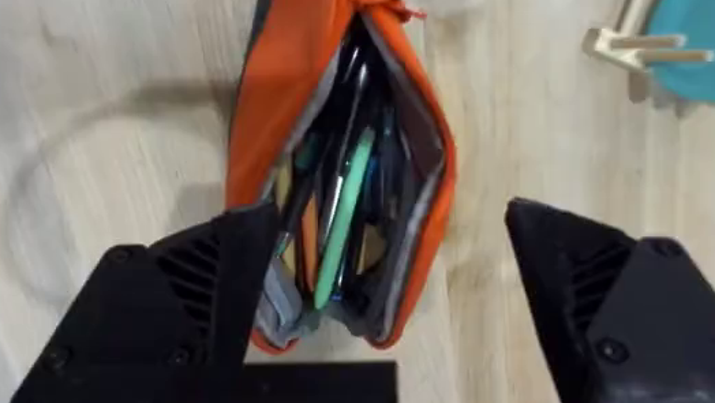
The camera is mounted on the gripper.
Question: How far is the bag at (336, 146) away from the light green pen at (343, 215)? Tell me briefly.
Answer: ~1.6 inches

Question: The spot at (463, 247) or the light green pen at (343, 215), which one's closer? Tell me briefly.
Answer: The light green pen at (343, 215), by the look of it.

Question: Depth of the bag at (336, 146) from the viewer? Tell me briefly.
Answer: Somewhere near 11.2 inches.

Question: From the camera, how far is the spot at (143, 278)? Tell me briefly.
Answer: I'd say 6.2 inches.

